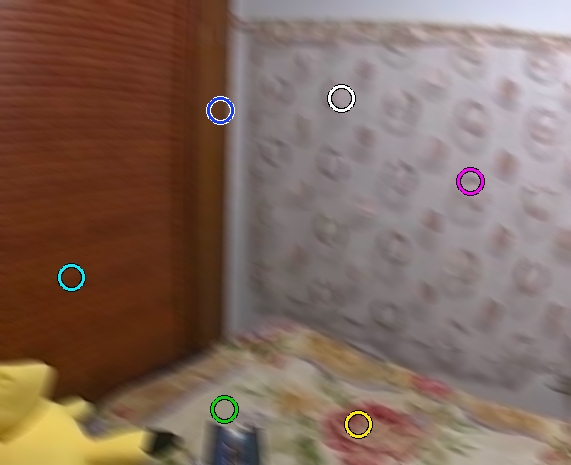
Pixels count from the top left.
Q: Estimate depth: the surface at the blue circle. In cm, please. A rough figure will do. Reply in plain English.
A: The depth is 213 cm.
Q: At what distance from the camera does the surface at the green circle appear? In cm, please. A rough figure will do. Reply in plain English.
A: Approximately 98 cm.
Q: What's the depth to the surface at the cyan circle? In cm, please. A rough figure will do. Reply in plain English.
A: Its depth is about 94 cm.
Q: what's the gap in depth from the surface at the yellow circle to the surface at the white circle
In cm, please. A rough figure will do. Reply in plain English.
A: Approximately 99 cm.
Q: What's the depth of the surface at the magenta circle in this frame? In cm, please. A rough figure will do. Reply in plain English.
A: About 176 cm from the camera.
